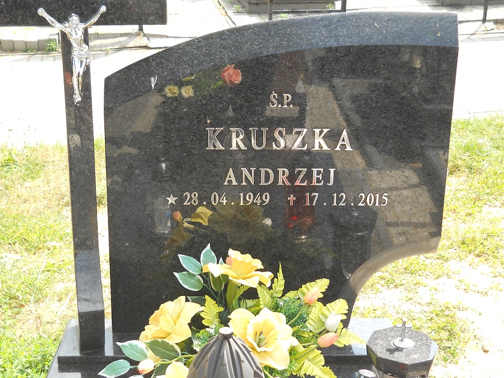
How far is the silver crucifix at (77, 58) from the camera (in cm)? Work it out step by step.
Edges: (74, 14), (74, 104)
Physical span ≈ 21.8 cm
Span in the image = 104 − 14 = 90 px
Focal length ≈ 700 px
Distance from the camera = focal length × physical span ÷ span in the image = 700 × 21.8 ÷ 90 = 169.6 cm
